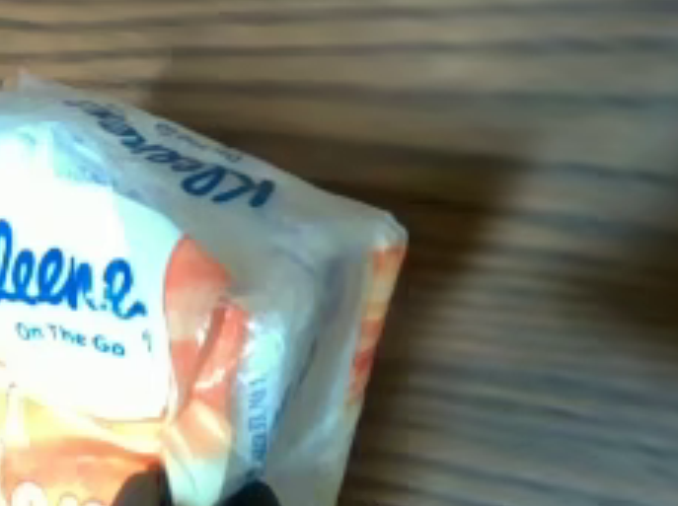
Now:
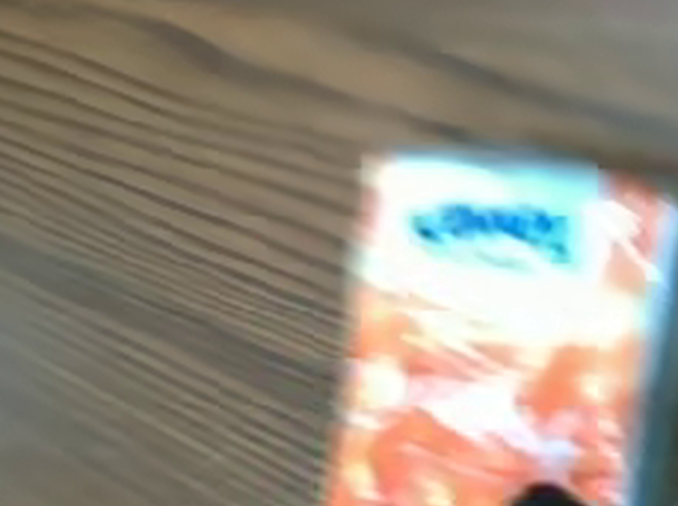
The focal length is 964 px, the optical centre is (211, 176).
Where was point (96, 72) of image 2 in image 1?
out of view
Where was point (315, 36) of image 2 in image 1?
out of view
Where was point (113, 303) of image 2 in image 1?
hidden
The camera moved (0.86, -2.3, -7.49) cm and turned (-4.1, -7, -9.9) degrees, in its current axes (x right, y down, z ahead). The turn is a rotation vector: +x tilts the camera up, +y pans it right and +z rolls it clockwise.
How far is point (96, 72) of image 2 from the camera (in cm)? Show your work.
Match in image 1: out of view, so can't triangulate
Depth ≈ 24.4 cm
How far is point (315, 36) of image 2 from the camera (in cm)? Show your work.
Match in image 1: out of view, so can't triangulate
Depth ≈ 20.3 cm
